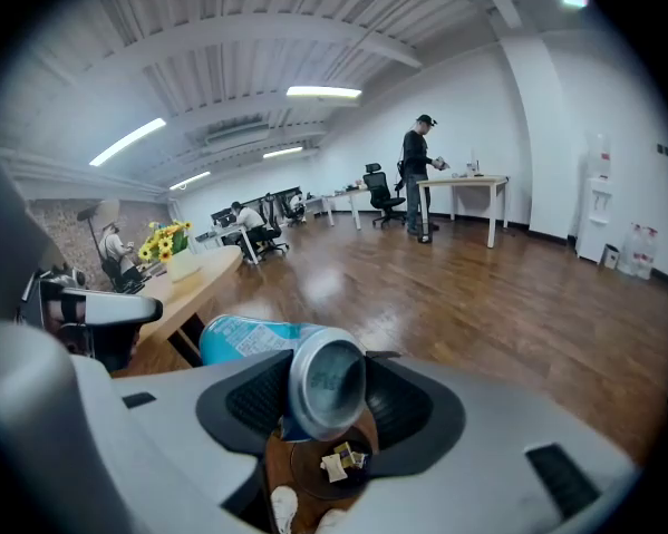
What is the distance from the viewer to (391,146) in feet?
9.28

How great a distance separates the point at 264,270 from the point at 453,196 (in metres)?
3.24

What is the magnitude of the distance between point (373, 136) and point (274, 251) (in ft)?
10.50

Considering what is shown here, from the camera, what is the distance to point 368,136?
3.15 metres

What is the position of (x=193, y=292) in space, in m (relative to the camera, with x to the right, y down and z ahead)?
(-0.279, 0.050, 0.273)

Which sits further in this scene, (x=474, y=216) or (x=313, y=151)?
(x=313, y=151)

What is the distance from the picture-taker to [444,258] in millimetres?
1504

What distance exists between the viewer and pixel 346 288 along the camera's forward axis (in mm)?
1477

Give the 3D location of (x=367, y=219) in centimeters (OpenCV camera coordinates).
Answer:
(78.1, -111.9, 381.8)

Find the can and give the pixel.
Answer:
(306, 371)

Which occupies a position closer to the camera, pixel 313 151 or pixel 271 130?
pixel 271 130

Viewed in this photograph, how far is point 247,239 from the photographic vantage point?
2.53 m

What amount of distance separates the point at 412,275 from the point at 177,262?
1516mm

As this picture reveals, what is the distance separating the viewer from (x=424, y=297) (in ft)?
3.66

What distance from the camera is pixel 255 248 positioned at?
9.373 ft

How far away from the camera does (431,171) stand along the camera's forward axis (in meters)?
2.44

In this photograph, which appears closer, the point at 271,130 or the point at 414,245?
the point at 414,245

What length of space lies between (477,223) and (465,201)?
1.337 feet
